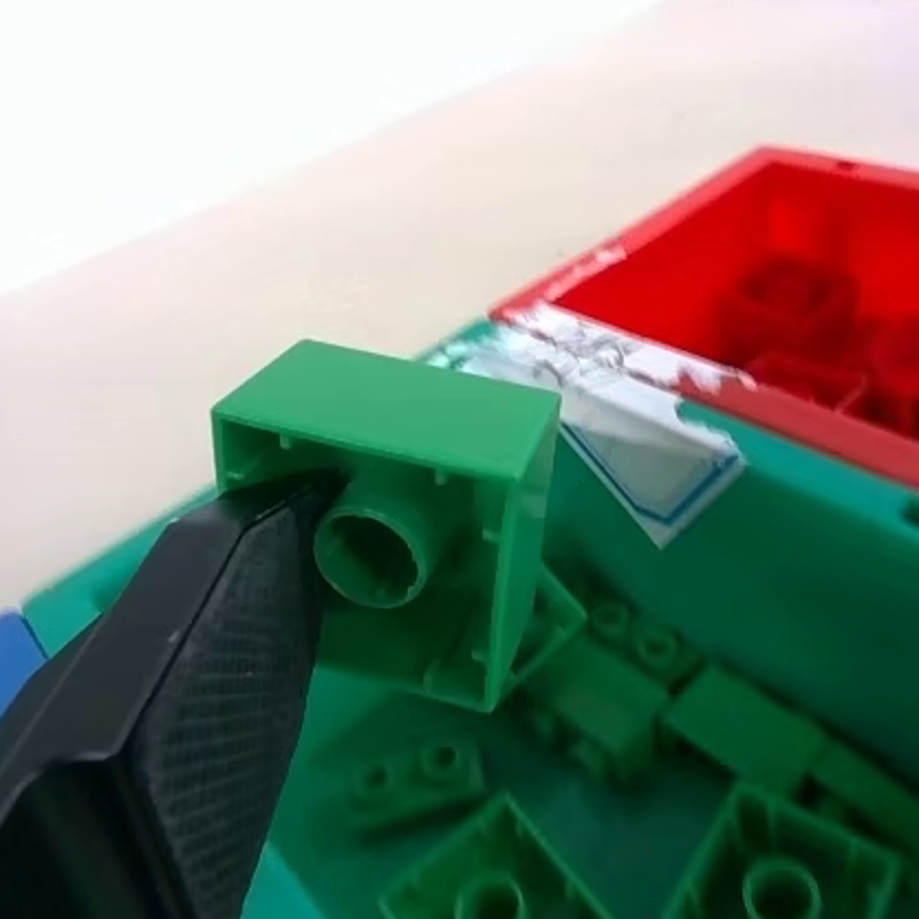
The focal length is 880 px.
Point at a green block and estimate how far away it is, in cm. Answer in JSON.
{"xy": [430, 534], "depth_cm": 9.4}
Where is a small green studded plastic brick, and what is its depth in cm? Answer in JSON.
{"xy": [419, 783], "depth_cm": 18.1}
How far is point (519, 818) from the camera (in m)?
0.159
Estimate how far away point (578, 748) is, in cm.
18.4
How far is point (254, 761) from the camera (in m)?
0.074
